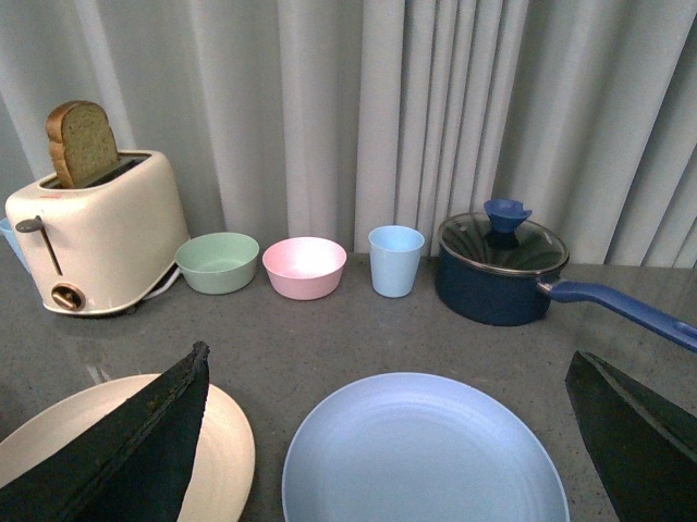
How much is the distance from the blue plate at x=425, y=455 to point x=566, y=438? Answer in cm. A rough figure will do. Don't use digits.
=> Fourteen centimetres.
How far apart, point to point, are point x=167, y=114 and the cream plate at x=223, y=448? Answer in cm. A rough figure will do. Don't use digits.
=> Fifty centimetres.
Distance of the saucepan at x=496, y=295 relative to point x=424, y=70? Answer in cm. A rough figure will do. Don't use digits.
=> Thirty centimetres.
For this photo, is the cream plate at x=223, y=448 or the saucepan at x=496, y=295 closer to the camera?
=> The cream plate.
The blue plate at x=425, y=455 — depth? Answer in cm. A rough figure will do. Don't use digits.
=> Thirty-nine centimetres.
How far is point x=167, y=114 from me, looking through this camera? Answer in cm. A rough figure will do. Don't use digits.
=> Sixty-four centimetres.
